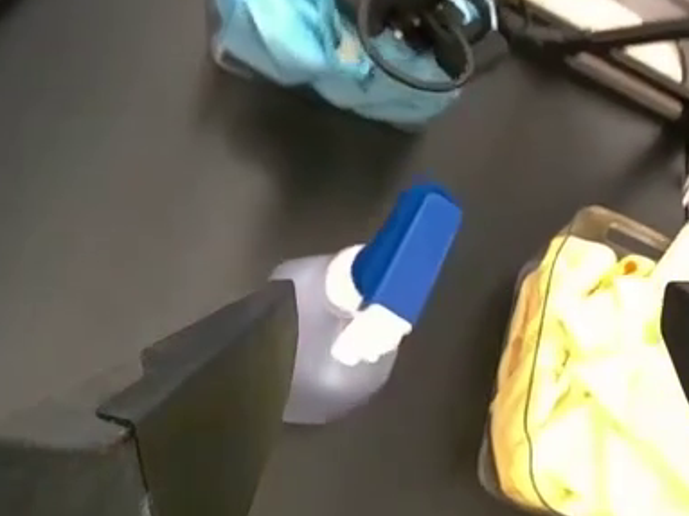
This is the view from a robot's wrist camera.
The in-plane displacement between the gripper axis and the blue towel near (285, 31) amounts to 12.7 centimetres left and 3.6 centimetres up.
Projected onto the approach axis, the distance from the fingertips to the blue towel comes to 38.4 centimetres.
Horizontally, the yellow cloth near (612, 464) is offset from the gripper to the right.
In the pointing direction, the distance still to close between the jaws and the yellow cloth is 24.7 centimetres.
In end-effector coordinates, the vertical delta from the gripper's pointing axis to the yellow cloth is 26.6 centimetres down.
